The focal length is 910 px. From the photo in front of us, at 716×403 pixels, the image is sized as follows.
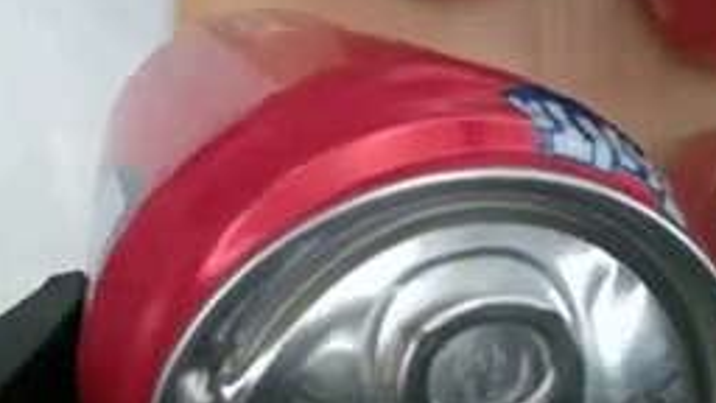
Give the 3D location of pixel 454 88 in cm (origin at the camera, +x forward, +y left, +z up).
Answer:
(7.9, -0.8, 1.0)

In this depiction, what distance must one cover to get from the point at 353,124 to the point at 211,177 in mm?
13

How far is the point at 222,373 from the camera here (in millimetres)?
71

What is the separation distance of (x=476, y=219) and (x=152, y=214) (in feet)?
0.093

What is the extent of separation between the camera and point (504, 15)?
0.247m

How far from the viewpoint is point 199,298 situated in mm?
72

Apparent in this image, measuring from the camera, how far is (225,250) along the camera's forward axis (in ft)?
0.236

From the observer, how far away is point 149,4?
39.2cm

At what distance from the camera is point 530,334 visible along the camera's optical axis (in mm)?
74

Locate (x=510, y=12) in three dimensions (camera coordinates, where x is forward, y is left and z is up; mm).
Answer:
(248, -41, 51)

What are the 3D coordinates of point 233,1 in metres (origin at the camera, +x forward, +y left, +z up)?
(0.242, 0.034, 0.054)

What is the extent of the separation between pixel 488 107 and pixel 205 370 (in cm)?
3.2

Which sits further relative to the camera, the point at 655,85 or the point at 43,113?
the point at 43,113

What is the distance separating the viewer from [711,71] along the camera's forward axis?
0.249m

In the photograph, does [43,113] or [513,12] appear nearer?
[513,12]

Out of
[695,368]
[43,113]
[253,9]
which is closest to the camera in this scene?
[695,368]

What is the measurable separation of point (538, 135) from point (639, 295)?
1.6 cm

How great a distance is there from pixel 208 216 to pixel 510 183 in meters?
0.025

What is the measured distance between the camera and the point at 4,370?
3.03 inches

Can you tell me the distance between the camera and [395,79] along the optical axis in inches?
3.18

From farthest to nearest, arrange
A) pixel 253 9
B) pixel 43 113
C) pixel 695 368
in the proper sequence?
pixel 43 113
pixel 253 9
pixel 695 368
